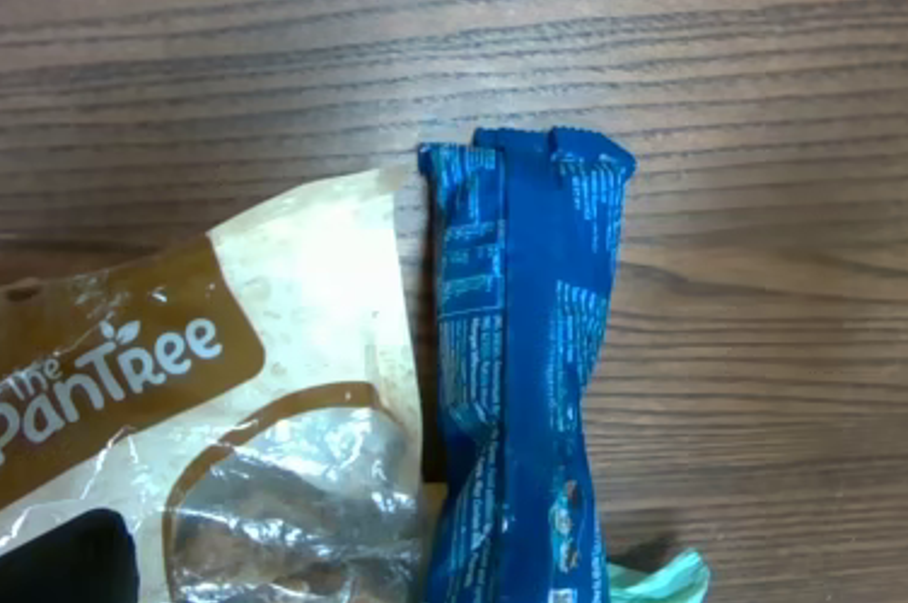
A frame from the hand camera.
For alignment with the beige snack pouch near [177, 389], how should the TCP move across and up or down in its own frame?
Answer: Go 8.2 centimetres to the left and 2.9 centimetres down.
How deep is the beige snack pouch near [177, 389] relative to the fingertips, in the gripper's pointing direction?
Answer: Roughly 7.9 centimetres ahead of the tips.
